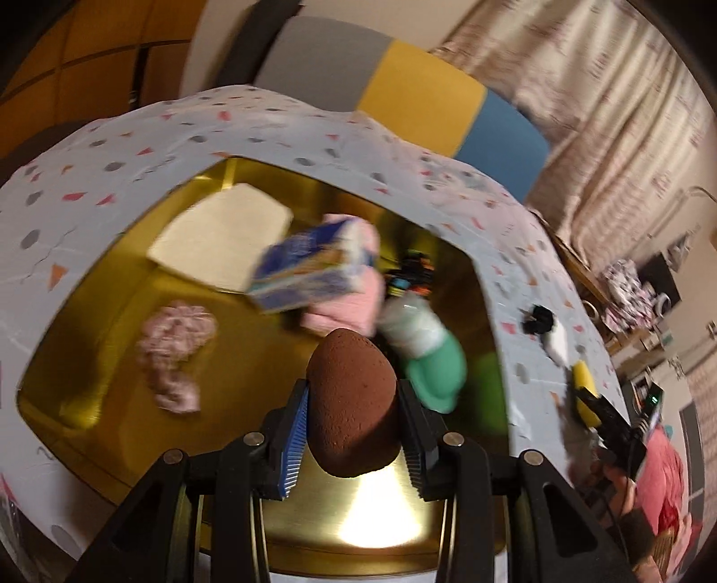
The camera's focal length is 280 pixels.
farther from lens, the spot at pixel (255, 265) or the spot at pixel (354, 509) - the spot at pixel (255, 265)
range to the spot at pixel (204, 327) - 6 in
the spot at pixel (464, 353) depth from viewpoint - 9 in
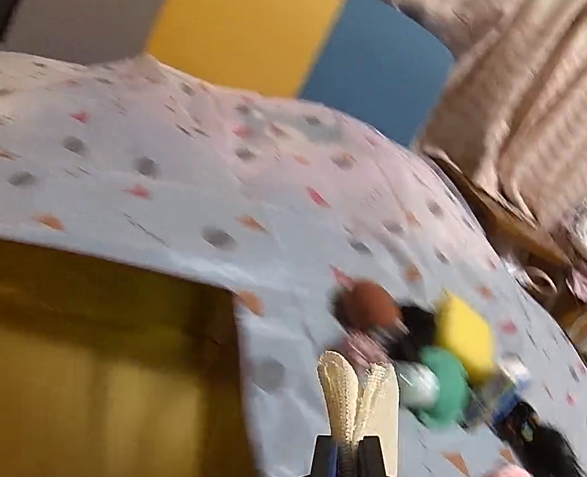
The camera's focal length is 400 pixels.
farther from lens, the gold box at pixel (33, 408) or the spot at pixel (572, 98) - the spot at pixel (572, 98)
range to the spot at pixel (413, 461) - 11 in
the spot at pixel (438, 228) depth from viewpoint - 26 in
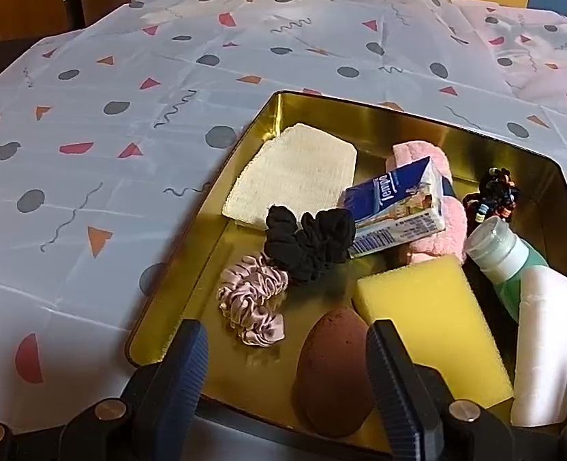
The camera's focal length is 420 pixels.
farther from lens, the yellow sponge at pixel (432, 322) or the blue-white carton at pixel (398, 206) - the blue-white carton
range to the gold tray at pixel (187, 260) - 10 in
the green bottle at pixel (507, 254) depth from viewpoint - 10 in
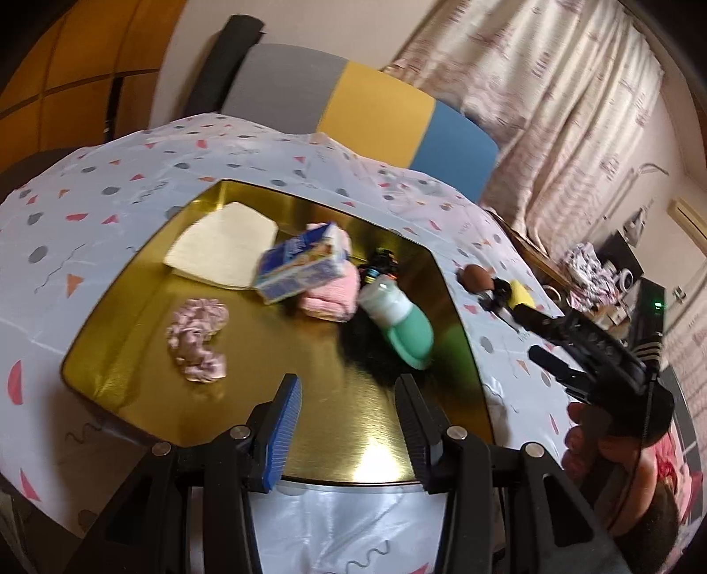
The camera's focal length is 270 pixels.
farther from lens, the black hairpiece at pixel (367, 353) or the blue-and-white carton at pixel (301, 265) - the black hairpiece
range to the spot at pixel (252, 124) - 25 in
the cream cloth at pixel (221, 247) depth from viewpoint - 9 in
